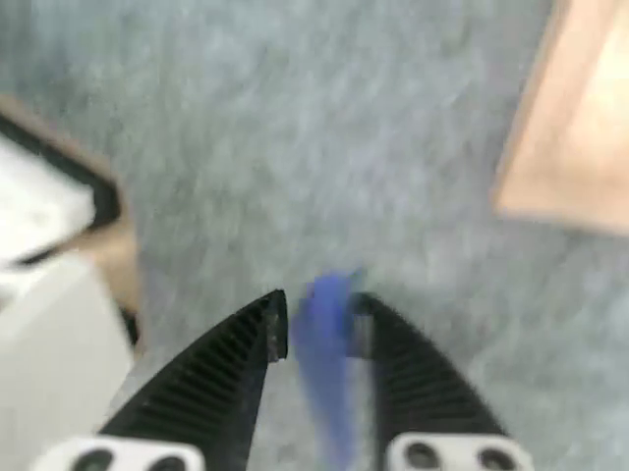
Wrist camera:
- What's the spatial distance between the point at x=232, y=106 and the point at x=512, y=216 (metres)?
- Around 0.084 m
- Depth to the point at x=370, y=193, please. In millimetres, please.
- Around 127 mm
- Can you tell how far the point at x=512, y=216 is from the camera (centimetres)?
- Around 12.6 cm
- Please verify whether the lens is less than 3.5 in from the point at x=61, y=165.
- No
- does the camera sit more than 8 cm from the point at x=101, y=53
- Yes
